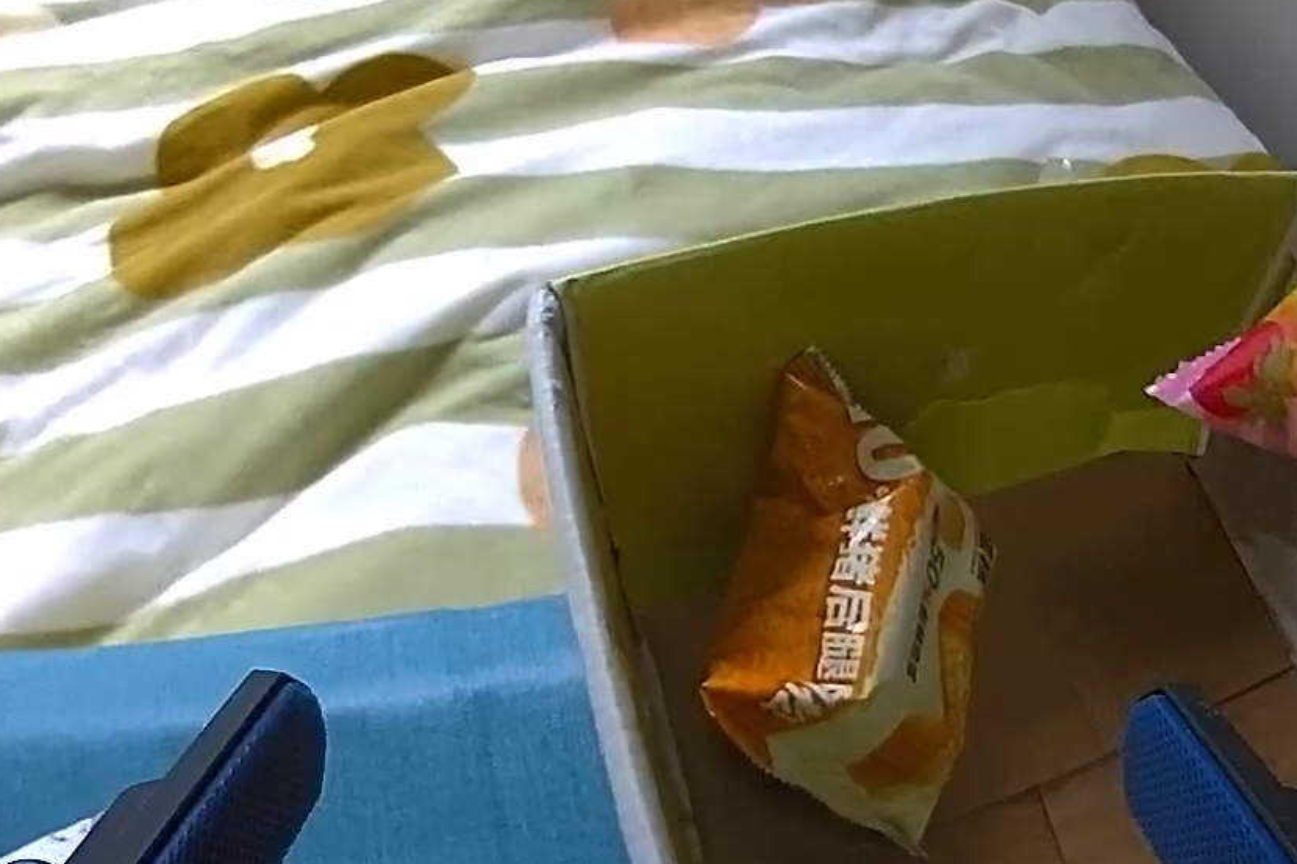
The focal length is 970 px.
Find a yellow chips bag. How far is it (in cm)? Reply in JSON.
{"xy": [836, 672], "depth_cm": 21.5}
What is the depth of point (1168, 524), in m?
0.33
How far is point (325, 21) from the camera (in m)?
0.68
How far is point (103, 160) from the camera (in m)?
0.60
